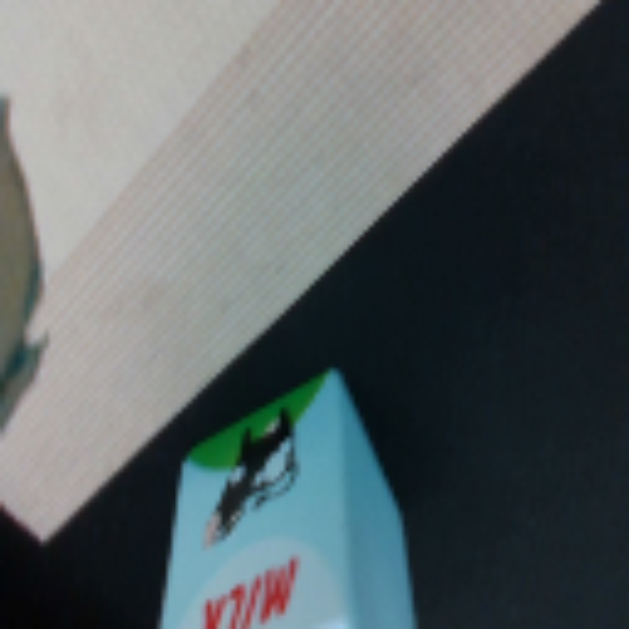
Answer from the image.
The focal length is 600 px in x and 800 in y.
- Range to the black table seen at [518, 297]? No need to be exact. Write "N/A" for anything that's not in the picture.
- Around 156mm
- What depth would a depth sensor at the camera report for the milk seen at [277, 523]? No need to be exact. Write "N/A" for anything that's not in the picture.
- Around 145mm
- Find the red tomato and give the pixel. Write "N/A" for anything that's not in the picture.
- N/A
